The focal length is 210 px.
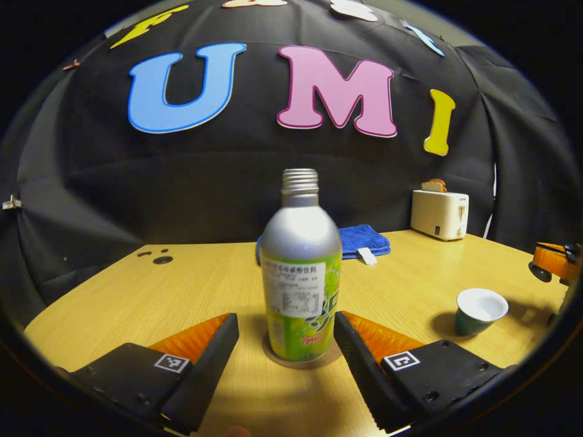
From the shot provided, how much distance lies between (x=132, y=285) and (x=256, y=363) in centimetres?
32.2

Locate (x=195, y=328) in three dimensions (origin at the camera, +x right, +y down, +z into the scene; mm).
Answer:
(-66, 87, 108)

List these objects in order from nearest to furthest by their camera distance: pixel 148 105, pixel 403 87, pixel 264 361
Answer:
pixel 264 361 → pixel 148 105 → pixel 403 87

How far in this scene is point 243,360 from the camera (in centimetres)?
15.4

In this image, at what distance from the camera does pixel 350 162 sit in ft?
1.704

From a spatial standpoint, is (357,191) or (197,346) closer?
(197,346)

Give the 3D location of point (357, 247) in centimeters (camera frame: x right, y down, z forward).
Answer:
(16.4, 8.1, 47.2)

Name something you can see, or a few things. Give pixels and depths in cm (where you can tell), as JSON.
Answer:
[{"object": "teacup", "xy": [479, 309]}, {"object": "silver bottle", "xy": [301, 270], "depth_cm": 12.4}, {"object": "round brown coaster", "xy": [294, 361], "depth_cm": 14.8}]

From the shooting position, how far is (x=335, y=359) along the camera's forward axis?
15.4 centimetres

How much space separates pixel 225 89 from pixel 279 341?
54.2 cm

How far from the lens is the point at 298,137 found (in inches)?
18.09

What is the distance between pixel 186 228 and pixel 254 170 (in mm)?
262

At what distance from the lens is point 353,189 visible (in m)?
0.560

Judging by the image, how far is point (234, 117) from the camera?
40.6 centimetres

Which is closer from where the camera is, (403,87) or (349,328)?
(349,328)

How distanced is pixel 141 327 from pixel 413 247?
0.645 m

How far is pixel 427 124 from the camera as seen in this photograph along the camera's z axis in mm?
503

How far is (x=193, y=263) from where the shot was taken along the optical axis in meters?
0.422
